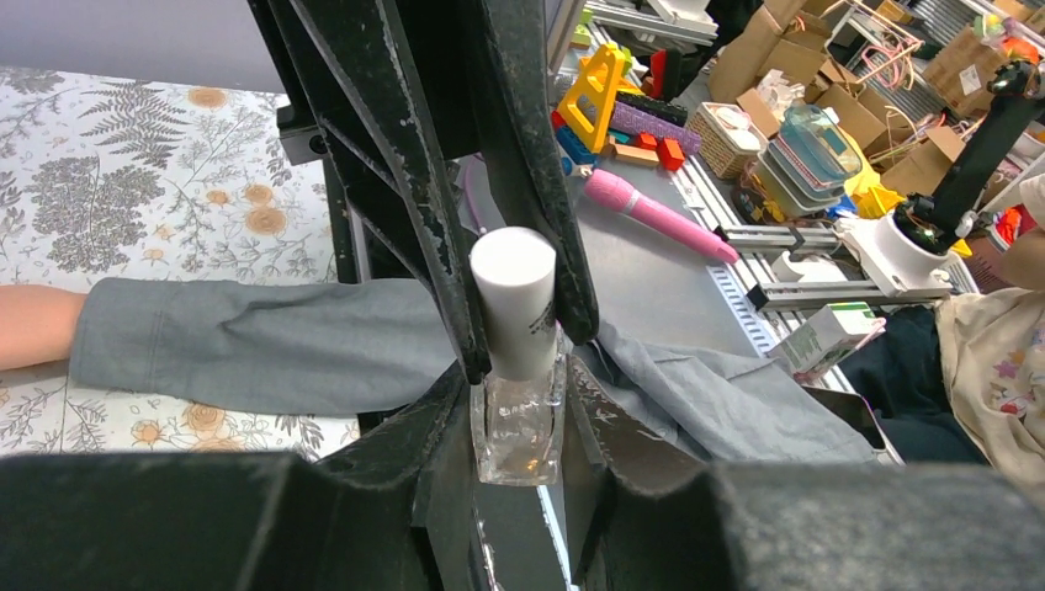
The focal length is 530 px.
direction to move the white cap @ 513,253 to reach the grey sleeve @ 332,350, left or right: left
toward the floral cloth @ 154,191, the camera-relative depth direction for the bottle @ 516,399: farther
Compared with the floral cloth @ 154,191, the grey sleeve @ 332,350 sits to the right in the photo.
